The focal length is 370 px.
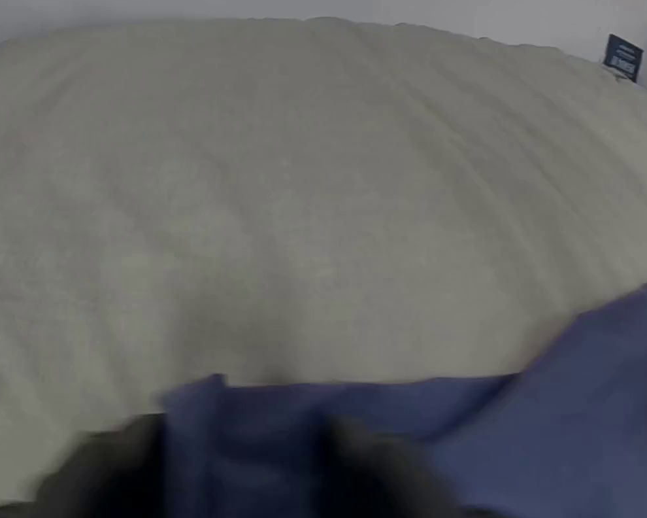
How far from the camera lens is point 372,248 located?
0.554 ft

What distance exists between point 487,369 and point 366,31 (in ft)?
1.821

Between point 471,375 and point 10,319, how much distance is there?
0.657ft

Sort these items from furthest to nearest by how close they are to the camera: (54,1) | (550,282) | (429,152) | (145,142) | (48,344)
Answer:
1. (54,1)
2. (429,152)
3. (145,142)
4. (550,282)
5. (48,344)

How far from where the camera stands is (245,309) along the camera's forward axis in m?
0.138

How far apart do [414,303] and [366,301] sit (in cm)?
2.0

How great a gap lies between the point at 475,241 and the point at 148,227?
16.1 cm

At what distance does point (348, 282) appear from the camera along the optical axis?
6.05 inches

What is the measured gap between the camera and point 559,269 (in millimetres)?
177

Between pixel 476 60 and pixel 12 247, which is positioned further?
pixel 476 60

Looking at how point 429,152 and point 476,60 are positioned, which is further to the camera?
point 476,60

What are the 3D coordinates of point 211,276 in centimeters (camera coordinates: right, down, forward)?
(-4.6, 0.7, 14.7)

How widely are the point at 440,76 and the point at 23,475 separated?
0.465m

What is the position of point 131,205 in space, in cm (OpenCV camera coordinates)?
(-9.8, -2.8, 17.1)

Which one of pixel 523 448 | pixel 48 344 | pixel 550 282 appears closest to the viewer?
pixel 48 344

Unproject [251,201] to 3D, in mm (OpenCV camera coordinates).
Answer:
(-35, -29, 182)

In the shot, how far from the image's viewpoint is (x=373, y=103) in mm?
287

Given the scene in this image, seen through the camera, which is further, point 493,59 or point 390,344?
point 493,59

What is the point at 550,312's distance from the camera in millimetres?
156

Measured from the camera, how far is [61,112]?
0.248 meters

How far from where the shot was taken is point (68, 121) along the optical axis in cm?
23.5

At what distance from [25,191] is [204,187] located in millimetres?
116

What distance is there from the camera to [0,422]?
87 mm
